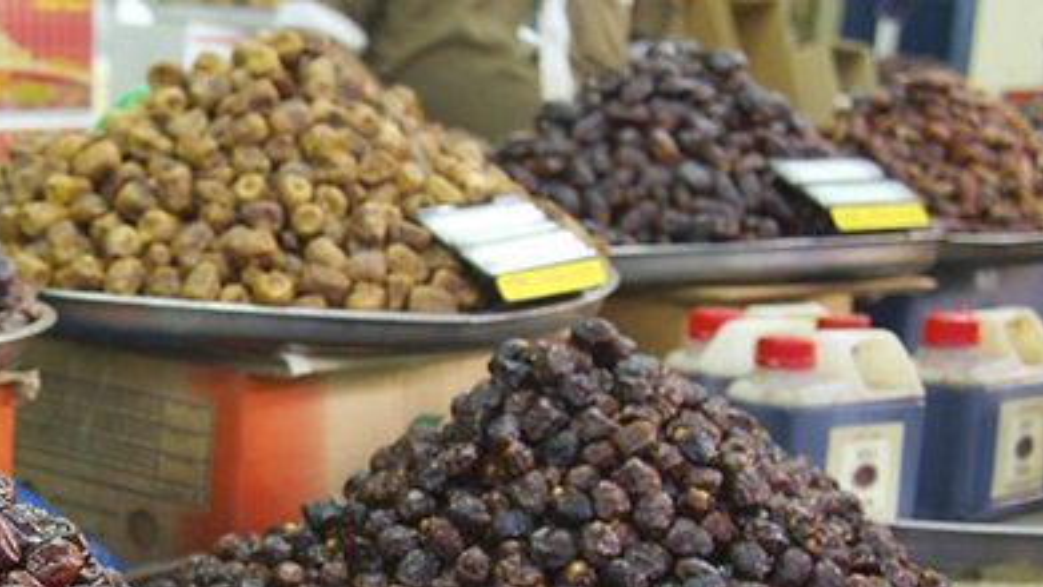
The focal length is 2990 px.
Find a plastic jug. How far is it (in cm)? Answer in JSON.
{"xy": [988, 414], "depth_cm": 219.0}
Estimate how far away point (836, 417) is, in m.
2.01
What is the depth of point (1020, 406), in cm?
222.4
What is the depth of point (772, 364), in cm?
202.3
